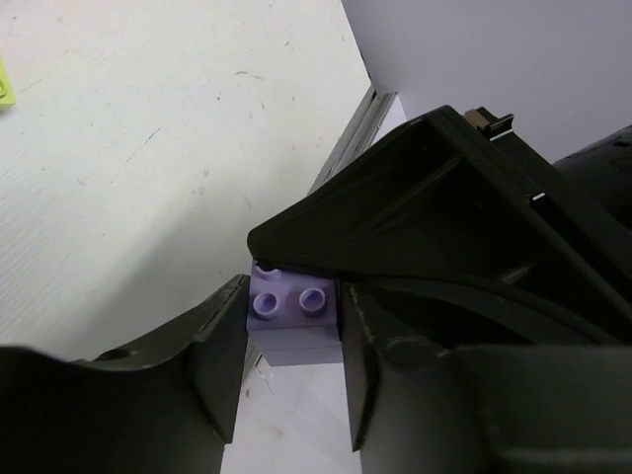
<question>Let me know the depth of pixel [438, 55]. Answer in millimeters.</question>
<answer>555 millimeters</answer>
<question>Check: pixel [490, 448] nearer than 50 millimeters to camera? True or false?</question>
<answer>true</answer>
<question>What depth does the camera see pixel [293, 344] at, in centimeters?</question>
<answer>14.4 centimeters</answer>
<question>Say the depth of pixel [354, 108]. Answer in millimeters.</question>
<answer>514 millimeters</answer>
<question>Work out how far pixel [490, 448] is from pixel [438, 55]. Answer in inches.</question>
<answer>24.5 inches</answer>
